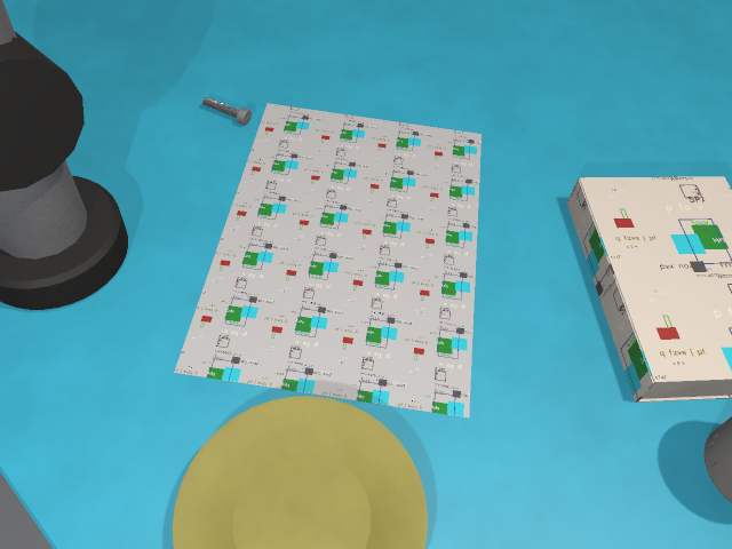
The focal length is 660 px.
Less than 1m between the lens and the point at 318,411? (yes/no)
Yes.
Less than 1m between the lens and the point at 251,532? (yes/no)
Yes.
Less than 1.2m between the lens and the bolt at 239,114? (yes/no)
Yes.
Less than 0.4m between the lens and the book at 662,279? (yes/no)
No.
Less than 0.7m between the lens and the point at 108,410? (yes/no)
Yes.
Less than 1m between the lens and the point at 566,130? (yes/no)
Yes.
